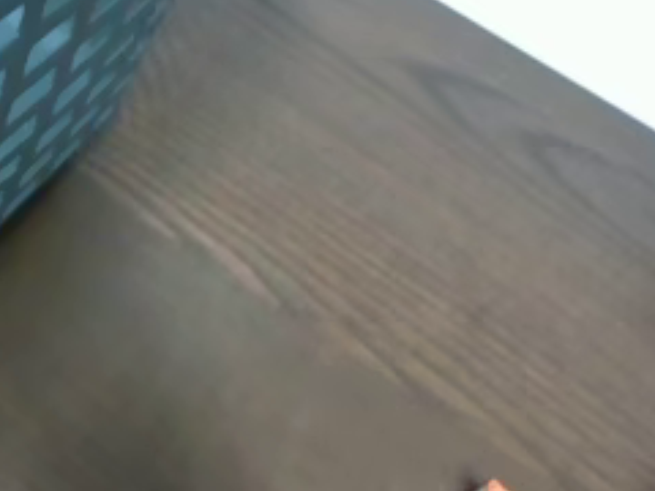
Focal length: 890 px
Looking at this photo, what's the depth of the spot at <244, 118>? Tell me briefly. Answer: Close to 51.5 centimetres.
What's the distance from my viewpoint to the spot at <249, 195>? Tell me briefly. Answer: Roughly 48.2 centimetres.
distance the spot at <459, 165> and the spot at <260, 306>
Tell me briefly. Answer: About 19.1 centimetres.
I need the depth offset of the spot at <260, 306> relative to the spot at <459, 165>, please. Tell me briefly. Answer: Roughly -13.5 centimetres.
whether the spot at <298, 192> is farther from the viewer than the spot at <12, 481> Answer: yes
